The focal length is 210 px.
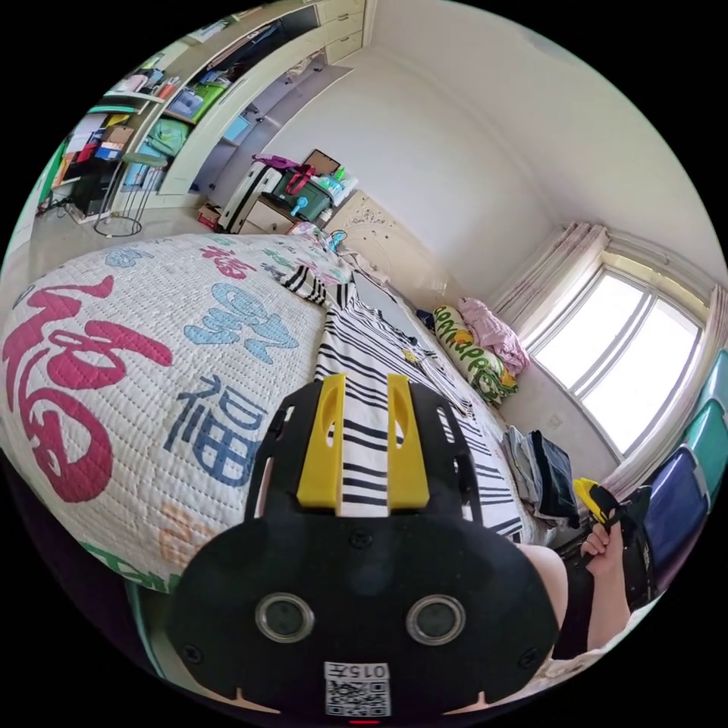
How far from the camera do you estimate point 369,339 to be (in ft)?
1.984

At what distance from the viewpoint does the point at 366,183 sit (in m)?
1.946

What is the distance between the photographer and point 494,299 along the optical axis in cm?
266.1

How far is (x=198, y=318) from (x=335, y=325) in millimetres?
317

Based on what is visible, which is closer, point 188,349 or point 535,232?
point 188,349

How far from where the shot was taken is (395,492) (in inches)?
2.49

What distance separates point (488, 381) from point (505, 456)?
3.314ft

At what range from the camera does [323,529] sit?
4.7 cm

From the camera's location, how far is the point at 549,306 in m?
1.889

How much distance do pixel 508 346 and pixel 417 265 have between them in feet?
5.042

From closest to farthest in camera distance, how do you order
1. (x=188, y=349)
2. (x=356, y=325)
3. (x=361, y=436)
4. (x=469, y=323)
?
(x=188, y=349)
(x=361, y=436)
(x=356, y=325)
(x=469, y=323)

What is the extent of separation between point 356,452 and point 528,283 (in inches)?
124.34

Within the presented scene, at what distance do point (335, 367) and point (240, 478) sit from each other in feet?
0.859

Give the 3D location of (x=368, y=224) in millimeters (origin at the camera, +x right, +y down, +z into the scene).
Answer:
(-5, -1737, 2186)

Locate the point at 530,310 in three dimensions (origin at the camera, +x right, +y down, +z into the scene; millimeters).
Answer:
(1932, -717, 2036)

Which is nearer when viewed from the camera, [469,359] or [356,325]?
[356,325]

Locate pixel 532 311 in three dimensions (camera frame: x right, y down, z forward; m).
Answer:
(1.934, -0.699, 1.999)

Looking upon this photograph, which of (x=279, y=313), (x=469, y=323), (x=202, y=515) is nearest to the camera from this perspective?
(x=202, y=515)

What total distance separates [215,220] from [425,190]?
8.154 ft

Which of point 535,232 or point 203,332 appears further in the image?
point 535,232

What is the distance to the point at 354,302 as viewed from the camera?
0.738 metres

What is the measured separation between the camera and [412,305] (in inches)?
106.85

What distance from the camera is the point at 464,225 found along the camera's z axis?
2243 millimetres
